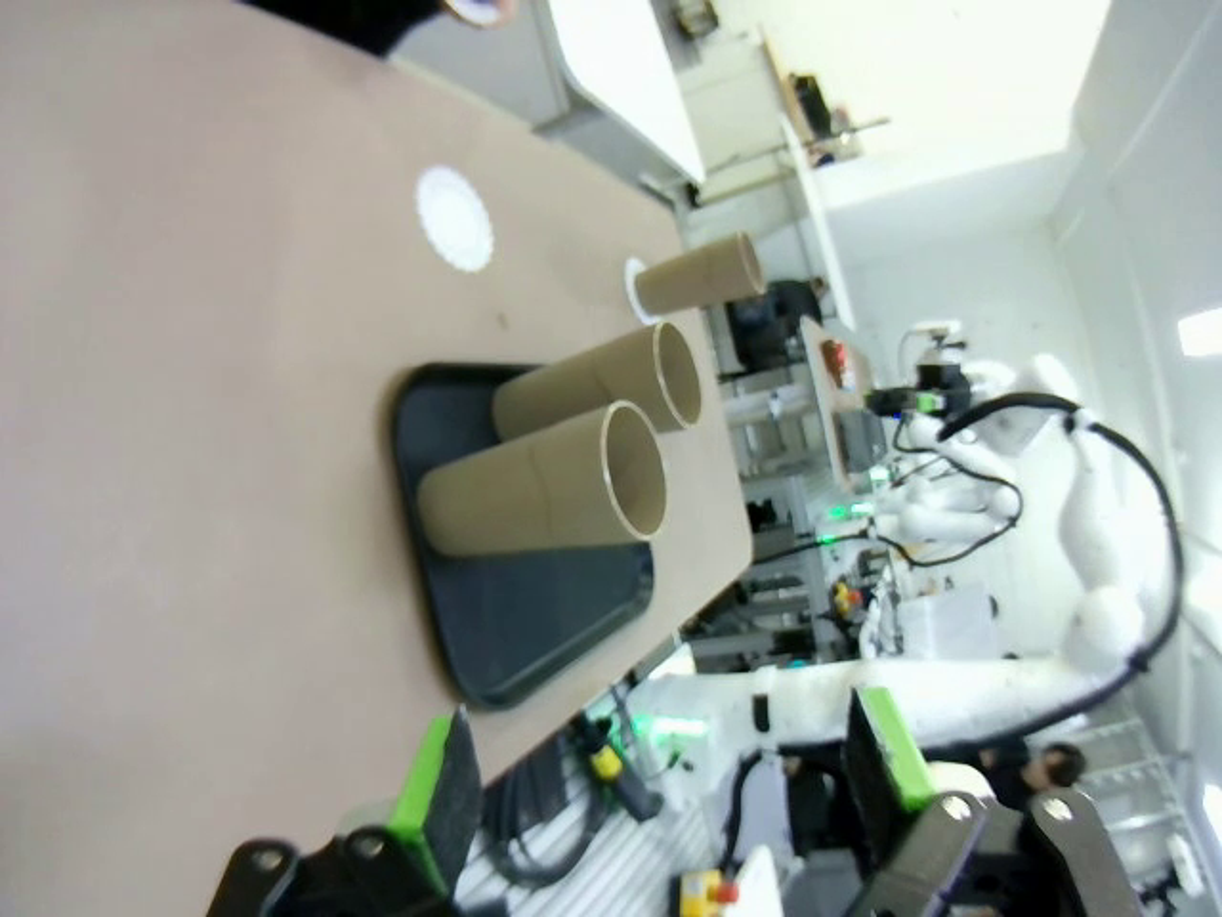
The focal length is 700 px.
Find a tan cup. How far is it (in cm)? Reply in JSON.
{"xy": [579, 482], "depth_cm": 39.1}
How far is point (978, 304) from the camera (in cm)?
437.0
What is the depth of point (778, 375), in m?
3.40
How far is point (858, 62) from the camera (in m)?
4.19
